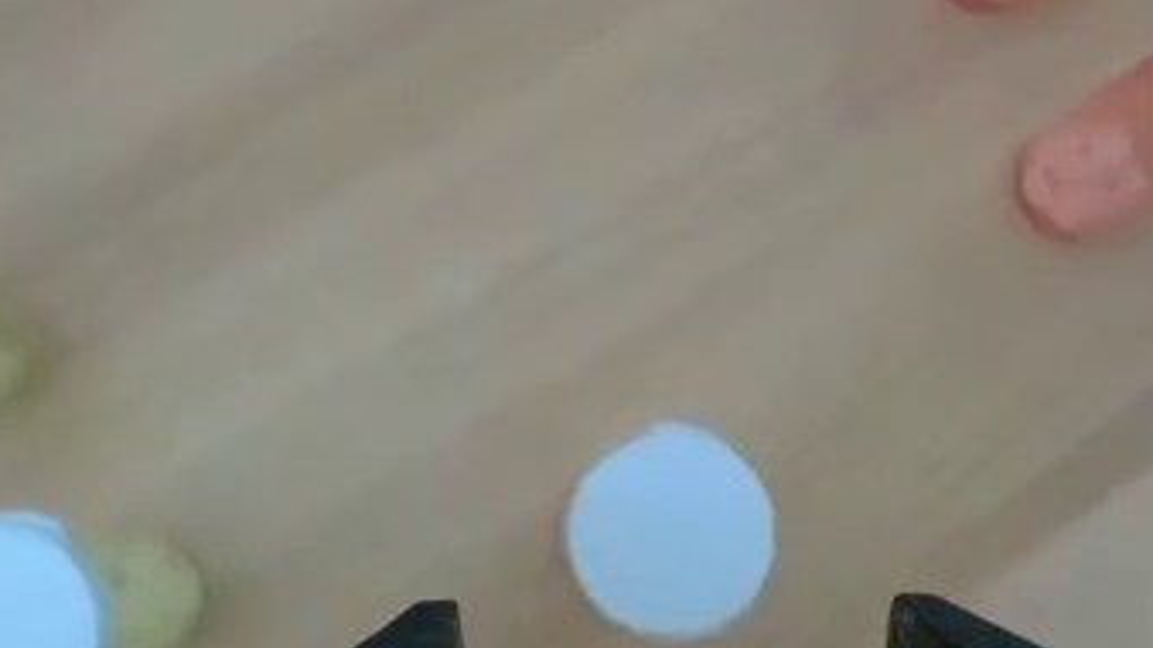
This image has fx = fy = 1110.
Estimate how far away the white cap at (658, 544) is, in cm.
13.7
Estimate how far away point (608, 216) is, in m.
0.202
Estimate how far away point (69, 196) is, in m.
0.192
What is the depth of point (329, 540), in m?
0.194
